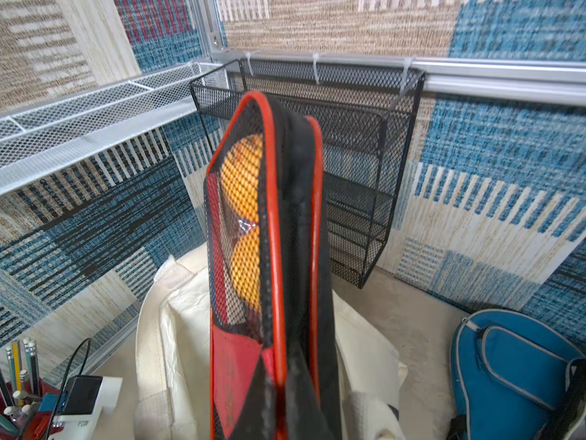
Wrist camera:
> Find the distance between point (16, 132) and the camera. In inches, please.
11.7 in.
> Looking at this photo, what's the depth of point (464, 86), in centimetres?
29.5 cm.
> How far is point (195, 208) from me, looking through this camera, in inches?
24.2 in.
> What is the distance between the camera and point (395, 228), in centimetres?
51.1 cm.
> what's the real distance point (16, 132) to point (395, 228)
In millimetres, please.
612 mm.
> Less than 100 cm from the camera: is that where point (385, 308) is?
Yes.
